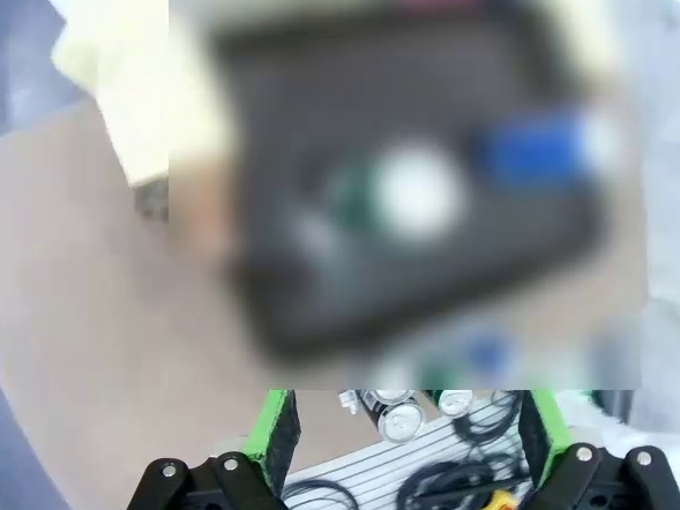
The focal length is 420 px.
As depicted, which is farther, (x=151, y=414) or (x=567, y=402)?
(x=567, y=402)

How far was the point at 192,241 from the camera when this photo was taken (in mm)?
503

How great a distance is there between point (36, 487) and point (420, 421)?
5.814 ft

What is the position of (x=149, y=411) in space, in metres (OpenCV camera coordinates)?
(-0.266, 0.216, 0.515)

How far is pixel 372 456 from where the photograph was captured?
2.537ft

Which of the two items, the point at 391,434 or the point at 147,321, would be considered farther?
the point at 147,321

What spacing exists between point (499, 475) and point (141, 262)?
0.892 m

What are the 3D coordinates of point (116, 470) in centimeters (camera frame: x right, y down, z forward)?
(-34.0, 32.3, 51.0)

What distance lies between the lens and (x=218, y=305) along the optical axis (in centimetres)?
52.1

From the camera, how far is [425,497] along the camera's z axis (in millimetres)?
776

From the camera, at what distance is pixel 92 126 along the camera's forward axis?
0.452m

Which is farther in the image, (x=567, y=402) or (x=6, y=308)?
(x=567, y=402)

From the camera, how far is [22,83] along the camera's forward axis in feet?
1.785

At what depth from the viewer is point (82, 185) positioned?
0.458m

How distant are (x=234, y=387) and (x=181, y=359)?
82 mm

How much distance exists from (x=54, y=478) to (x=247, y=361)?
0.395 metres

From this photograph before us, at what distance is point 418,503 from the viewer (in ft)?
2.563
